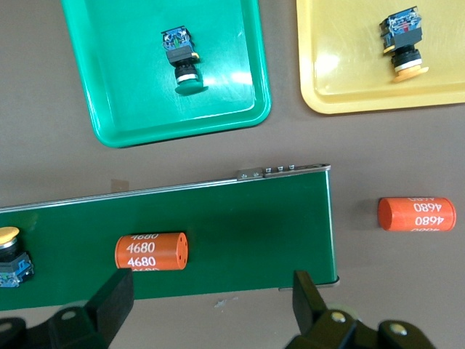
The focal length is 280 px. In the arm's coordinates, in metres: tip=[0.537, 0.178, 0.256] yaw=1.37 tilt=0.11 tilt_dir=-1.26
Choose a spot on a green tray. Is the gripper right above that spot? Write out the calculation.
Green tray: at (136, 108)
Going straight down, the gripper lands at: (238, 197)
Gap right in the picture ≈ -0.154 m
Gap up in the picture ≈ 0.116 m
Picture right, in the arm's axes = (cos(yaw), sin(yaw)) = (cos(1.37), sin(1.37)) = (0.199, 0.980)
Picture up, in the arm's axes = (-sin(yaw), cos(yaw)) = (-0.980, 0.199)
Move = gap right × picture right + gap up × picture up = -0.154 × (0.199, 0.980) + 0.116 × (-0.980, 0.199) = (-0.144, -0.128) m
Target = tip + move = (0.537, 0.178) + (-0.144, -0.128) = (0.393, 0.050) m
Length of the move = √((-0.144)² + (-0.128)²) = 0.193 m
Lined up (within 0.02 m)? 0.193 ≥ 0.02, so no
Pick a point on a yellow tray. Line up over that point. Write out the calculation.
Yellow tray: at (347, 75)
Going straight down, the gripper lands at: (238, 197)
Gap right in the picture ≈ 0.143 m
Gap up in the picture ≈ 0.155 m
Picture right, in the arm's axes = (cos(yaw), sin(yaw)) = (cos(1.37), sin(1.37)) = (0.199, 0.980)
Picture up, in the arm's axes = (-sin(yaw), cos(yaw)) = (-0.980, 0.199)
Move = gap right × picture right + gap up × picture up = 0.143 × (0.199, 0.980) + 0.155 × (-0.980, 0.199) = (-0.123, 0.171) m
Target = tip + move = (0.537, 0.178) + (-0.123, 0.171) = (0.414, 0.349) m
Length of the move = √((-0.123)² + 0.171²) = 0.211 m
Lined up to begin with (within 0.02 m)? 0.211 ≥ 0.02, so no
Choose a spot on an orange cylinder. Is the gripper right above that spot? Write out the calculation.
Orange cylinder: at (144, 252)
Going straight down, the gripper lands at: (238, 197)
Gap right in the picture ≈ -0.118 m
Gap up in the picture ≈ -0.066 m
Picture right, in the arm's axes = (cos(yaw), sin(yaw)) = (cos(1.37), sin(1.37)) = (0.199, 0.980)
Picture up, in the arm's axes = (-sin(yaw), cos(yaw)) = (-0.980, 0.199)
Move = gap right × picture right + gap up × picture up = -0.118 × (0.199, 0.980) + (-0.066) × (-0.980, 0.199) = (0.041, -0.129) m
Target = tip + move = (0.537, 0.178) + (0.041, -0.129) = (0.578, 0.049) m
Length of the move = √(0.041² + (-0.129)²) = 0.135 m
Lined up (within 0.02 m)? 0.135 ≥ 0.02, so no
